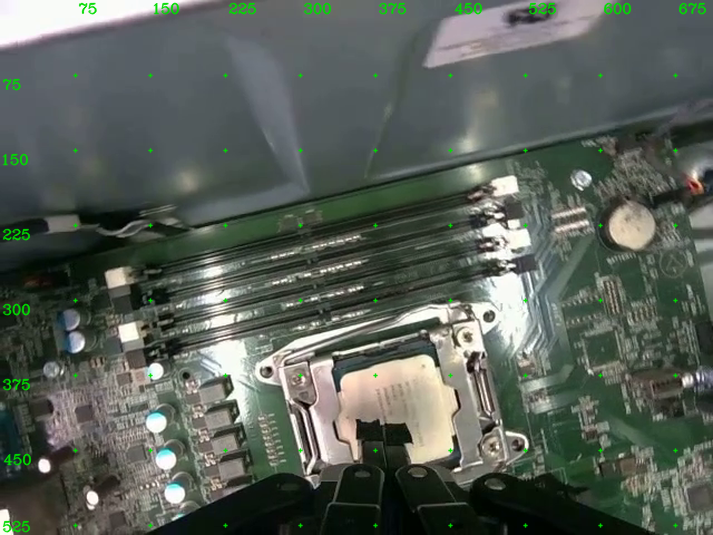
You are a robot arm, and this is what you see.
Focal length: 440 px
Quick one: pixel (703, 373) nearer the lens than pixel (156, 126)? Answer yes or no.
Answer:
No.
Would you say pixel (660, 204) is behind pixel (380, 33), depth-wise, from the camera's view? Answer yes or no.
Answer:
Yes.
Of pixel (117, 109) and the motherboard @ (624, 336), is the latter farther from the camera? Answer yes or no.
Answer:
Yes.
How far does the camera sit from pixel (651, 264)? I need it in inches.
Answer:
7.5 in.
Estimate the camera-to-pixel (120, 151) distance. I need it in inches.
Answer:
3.7 in.
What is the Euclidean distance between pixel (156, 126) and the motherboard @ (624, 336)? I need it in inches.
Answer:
7.7 in.
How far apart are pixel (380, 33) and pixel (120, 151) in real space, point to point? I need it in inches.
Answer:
2.4 in.
